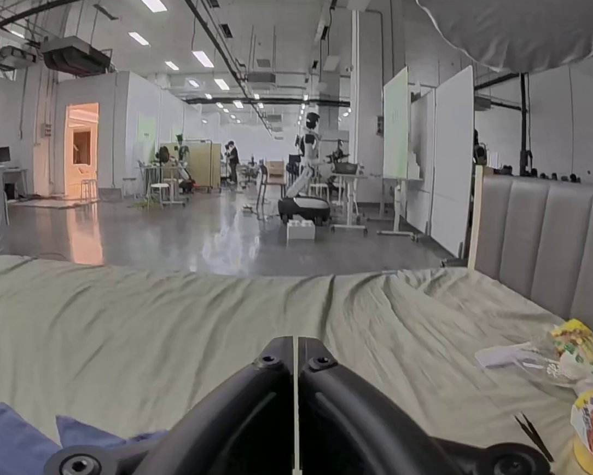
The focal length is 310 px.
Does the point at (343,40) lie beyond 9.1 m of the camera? no
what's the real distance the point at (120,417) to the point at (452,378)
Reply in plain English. Somewhere around 0.55 m.
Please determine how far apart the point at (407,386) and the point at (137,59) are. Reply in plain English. roughly 8.67 m
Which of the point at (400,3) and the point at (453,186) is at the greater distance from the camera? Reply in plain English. The point at (400,3), I'd say.
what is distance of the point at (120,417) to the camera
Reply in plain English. It's roughly 0.37 m from the lens.
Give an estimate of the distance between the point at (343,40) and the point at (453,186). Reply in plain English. About 5.32 m.
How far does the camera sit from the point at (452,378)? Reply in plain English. Maybe 0.48 m.
